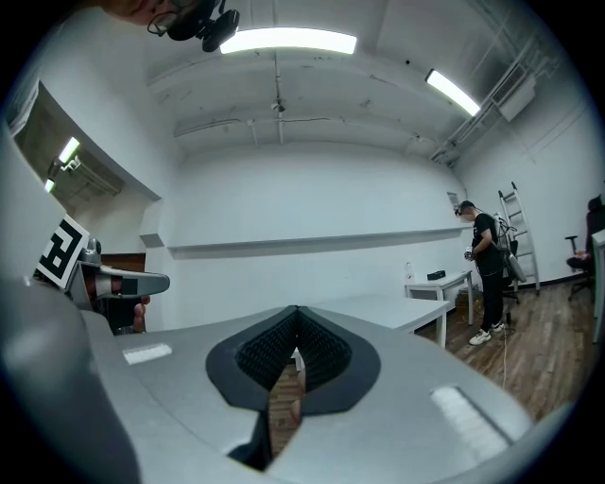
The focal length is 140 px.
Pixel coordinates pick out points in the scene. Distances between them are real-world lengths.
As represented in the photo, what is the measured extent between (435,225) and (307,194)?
2009mm

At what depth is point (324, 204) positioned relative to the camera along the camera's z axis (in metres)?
1.689

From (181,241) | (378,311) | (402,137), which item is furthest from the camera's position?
(402,137)

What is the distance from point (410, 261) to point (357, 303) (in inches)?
44.36

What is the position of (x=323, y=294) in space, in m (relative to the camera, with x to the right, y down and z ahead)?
(0.221, 0.598, 1.491)

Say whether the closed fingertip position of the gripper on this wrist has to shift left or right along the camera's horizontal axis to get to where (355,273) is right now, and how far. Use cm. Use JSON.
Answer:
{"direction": "right", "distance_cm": 61.2}

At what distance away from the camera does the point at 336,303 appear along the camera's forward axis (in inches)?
50.20

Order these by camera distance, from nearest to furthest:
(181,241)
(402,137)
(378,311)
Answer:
(378,311), (181,241), (402,137)

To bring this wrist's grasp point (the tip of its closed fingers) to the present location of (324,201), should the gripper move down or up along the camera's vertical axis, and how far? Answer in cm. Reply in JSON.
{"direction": "up", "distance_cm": 51.9}

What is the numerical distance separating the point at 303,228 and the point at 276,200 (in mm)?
482

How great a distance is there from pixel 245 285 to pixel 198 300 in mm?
651

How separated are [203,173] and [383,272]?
2822mm

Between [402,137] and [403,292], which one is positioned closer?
[403,292]

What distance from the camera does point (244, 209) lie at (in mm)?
1629

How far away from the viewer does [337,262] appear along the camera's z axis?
1590mm

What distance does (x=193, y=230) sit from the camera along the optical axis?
1.535 meters

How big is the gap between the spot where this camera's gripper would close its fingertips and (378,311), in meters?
0.964

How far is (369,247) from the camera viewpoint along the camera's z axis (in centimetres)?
165.7

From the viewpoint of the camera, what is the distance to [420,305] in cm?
68.7

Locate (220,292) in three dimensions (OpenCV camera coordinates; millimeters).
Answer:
(-942, 602, 1436)

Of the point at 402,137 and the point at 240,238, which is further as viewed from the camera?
the point at 402,137

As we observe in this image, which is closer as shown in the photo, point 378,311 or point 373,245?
point 378,311

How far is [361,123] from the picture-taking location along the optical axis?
1.576 meters

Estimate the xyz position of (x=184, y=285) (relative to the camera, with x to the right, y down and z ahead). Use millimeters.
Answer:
(-1474, 562, 1425)

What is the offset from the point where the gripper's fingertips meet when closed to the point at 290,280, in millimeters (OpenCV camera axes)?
(-133, 389, 1408)

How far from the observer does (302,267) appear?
1.554m

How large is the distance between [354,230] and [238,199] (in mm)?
1468
